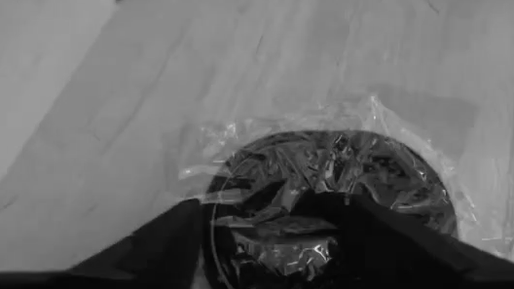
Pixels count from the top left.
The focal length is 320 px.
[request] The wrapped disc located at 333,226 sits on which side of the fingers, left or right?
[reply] right
